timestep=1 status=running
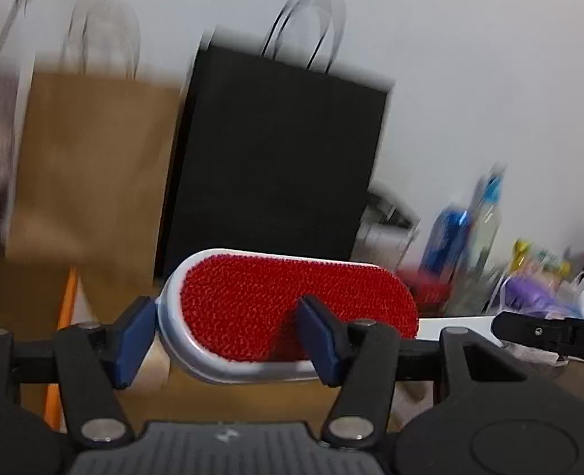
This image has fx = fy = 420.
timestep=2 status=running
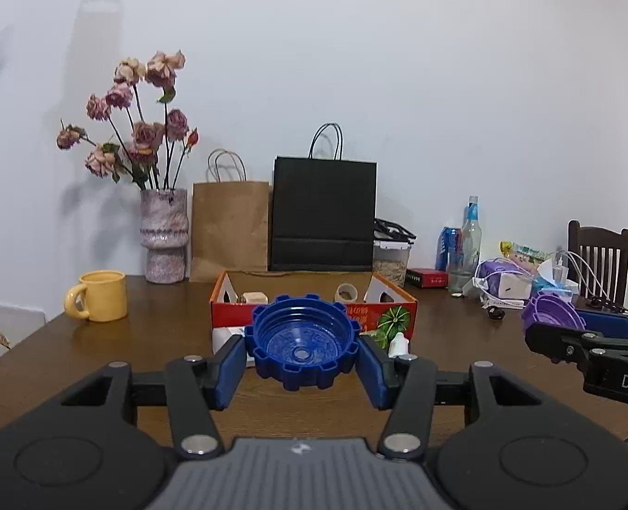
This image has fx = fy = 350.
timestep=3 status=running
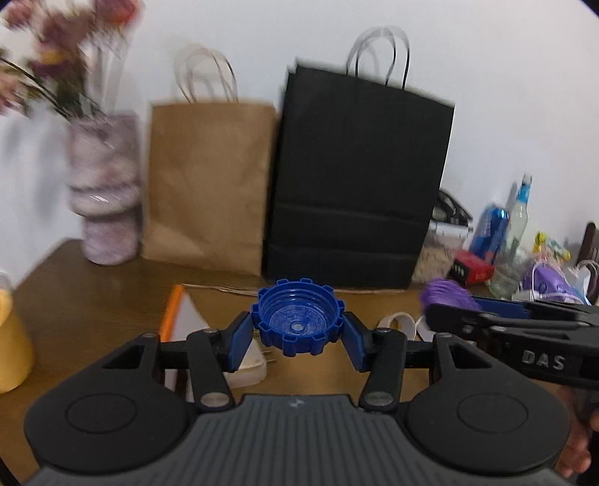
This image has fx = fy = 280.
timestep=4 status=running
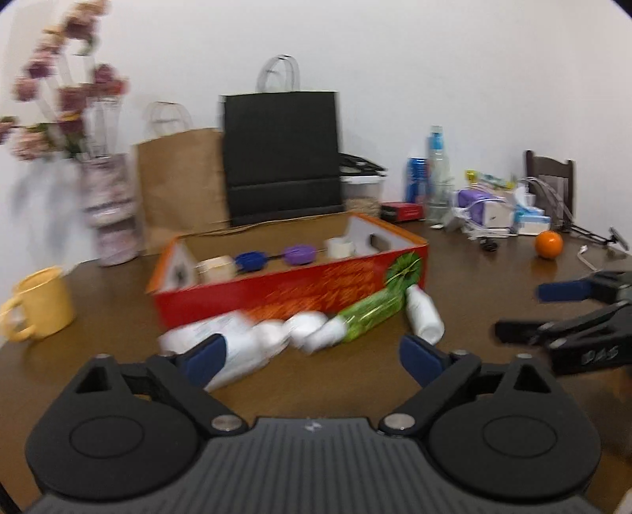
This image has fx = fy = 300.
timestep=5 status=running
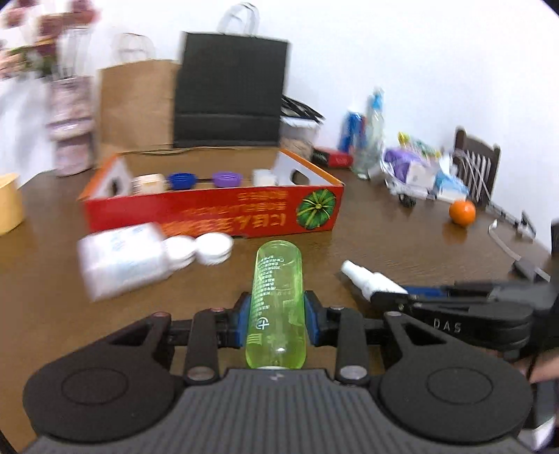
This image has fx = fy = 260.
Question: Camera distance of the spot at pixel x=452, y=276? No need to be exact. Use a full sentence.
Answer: Seen from the camera, the spot at pixel x=452, y=276 lies at a depth of 12 inches.

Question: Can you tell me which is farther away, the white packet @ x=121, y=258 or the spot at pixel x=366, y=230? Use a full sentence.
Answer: In this photo, of the white packet @ x=121, y=258 and the spot at pixel x=366, y=230, the more distant one is the spot at pixel x=366, y=230.

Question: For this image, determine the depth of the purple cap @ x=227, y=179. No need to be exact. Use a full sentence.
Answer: By my estimate, the purple cap @ x=227, y=179 is 18 inches from the camera.

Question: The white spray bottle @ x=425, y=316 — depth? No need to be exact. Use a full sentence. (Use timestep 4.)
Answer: The white spray bottle @ x=425, y=316 is at a depth of 11 inches.

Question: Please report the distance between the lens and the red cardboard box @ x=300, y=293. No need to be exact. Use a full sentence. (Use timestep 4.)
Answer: The range from the camera to the red cardboard box @ x=300, y=293 is 12 inches.

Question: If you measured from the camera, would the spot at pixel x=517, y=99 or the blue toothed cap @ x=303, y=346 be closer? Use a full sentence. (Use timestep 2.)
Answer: Of the blue toothed cap @ x=303, y=346 and the spot at pixel x=517, y=99, the one nearer the lens is the blue toothed cap @ x=303, y=346.

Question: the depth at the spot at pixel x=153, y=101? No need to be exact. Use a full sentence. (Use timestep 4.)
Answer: The spot at pixel x=153, y=101 has a depth from the camera of 22 inches.

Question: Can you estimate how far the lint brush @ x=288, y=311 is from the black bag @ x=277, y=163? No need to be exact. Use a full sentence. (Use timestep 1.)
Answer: The black bag @ x=277, y=163 and the lint brush @ x=288, y=311 are 15 inches apart.

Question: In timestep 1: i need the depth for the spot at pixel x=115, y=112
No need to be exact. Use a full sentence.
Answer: The camera sees the spot at pixel x=115, y=112 at a depth of 19 inches.

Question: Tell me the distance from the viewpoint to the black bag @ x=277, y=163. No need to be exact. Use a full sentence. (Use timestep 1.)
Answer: The black bag @ x=277, y=163 is at a depth of 20 inches.

